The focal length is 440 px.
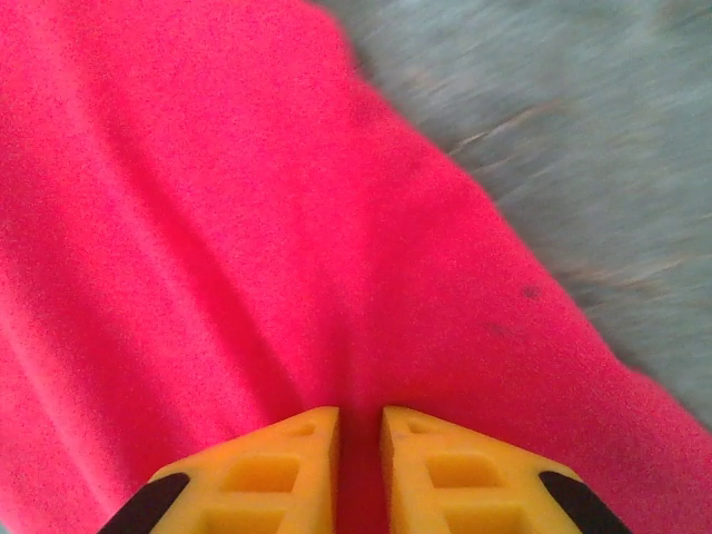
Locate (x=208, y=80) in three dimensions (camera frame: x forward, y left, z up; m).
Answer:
(0.086, 0.030, 0.036)

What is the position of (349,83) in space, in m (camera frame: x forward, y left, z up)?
(0.079, 0.002, 0.033)

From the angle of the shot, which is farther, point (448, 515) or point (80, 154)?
point (80, 154)

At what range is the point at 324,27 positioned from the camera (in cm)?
7.8

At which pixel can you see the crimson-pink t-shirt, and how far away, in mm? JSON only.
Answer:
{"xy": [223, 223], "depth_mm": 91}

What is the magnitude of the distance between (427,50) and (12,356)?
12.4 centimetres

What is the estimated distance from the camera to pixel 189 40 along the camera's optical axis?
86 mm

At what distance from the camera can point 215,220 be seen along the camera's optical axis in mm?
91

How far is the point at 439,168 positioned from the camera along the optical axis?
0.256 feet

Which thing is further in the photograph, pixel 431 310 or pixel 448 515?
pixel 431 310

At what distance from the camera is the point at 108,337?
104 mm

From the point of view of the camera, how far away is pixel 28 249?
10.5 cm

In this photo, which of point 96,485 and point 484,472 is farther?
point 96,485

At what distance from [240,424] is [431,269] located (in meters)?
0.054

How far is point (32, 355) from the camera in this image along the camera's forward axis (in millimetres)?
105

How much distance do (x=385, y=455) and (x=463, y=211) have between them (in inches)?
1.92

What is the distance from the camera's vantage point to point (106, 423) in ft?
0.343

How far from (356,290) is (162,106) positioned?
0.055m
